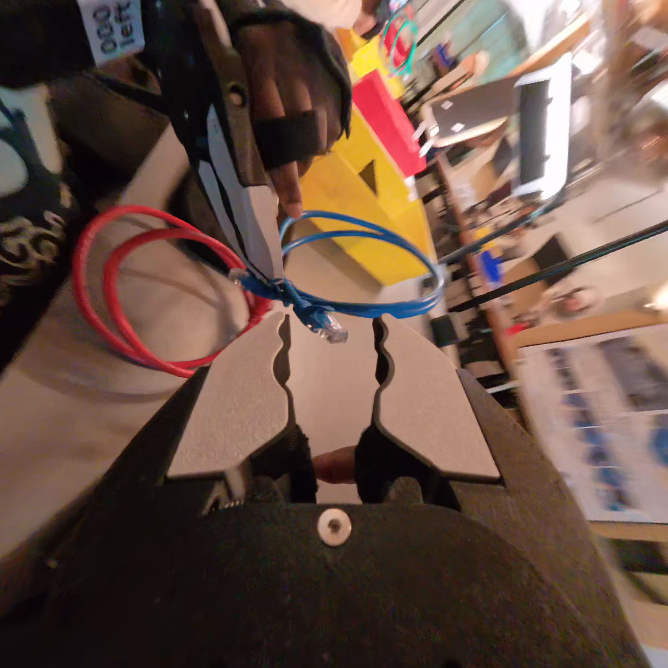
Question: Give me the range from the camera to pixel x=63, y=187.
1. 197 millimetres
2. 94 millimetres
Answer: 1

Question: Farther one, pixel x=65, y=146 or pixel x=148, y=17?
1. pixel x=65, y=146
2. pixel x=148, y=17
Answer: 1

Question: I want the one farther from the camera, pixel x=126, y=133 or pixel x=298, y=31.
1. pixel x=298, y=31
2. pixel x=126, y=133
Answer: 2

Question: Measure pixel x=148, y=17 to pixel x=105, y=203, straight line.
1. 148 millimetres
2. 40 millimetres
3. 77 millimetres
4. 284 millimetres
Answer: 1

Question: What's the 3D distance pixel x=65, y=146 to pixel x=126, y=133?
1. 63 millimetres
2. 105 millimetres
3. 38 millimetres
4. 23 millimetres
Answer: 1

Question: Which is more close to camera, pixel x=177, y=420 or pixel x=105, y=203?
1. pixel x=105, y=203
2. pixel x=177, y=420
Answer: 2

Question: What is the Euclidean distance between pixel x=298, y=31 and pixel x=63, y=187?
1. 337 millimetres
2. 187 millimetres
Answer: 2

